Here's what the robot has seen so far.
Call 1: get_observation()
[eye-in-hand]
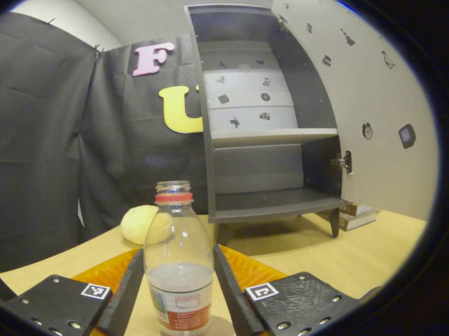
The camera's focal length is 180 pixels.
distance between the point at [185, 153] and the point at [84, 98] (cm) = 81.2
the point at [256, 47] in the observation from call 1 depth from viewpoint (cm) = 68.9
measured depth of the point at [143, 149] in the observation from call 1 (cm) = 81.6
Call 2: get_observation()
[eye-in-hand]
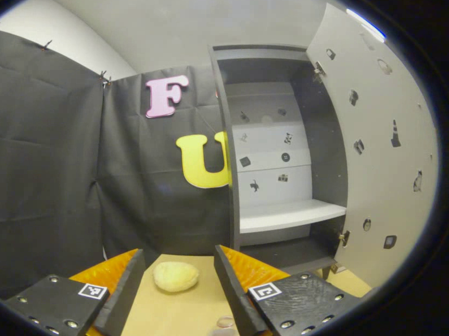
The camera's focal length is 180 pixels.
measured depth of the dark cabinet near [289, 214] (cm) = 54.0
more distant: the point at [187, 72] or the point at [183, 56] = point at [183, 56]
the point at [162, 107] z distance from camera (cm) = 94.7
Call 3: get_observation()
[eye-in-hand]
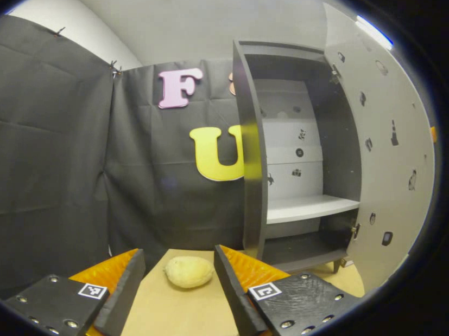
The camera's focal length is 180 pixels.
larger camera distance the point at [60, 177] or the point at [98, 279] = point at [60, 177]
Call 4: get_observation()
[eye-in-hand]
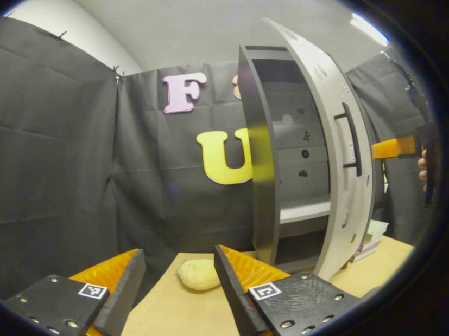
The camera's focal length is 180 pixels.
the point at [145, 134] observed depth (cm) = 92.2
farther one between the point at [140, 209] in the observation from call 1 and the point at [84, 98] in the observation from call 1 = point at [84, 98] in the observation from call 1
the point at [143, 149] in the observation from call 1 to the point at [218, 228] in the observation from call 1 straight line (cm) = 57.2
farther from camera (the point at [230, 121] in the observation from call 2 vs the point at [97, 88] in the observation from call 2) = point at [97, 88] in the observation from call 2
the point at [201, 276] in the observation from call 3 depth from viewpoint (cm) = 52.5
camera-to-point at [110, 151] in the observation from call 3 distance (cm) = 85.3
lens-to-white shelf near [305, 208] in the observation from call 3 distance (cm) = 54.8
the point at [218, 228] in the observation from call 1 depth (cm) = 63.6
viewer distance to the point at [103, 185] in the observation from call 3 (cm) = 81.3
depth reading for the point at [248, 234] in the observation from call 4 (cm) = 89.4
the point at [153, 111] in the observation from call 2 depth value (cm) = 93.9
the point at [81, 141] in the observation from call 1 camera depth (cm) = 75.9
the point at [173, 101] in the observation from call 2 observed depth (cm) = 95.9
